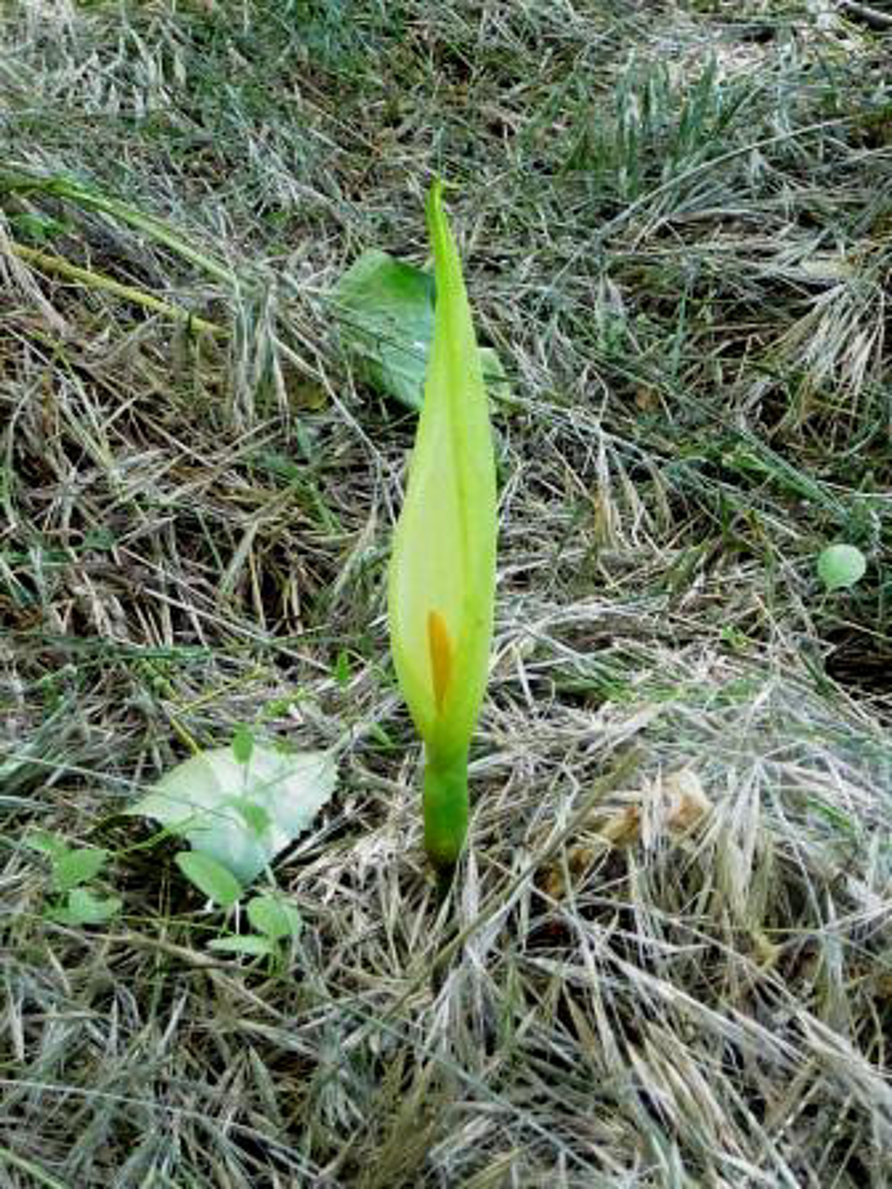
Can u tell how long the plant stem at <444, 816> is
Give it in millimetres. 51 millimetres
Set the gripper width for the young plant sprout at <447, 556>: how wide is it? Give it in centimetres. 3.6 centimetres
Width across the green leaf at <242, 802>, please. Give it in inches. 2.0 inches
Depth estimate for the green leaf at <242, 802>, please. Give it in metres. 1.006 metres
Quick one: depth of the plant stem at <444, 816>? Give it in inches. 39.2 inches
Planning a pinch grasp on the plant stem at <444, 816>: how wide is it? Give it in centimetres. 1.5 centimetres
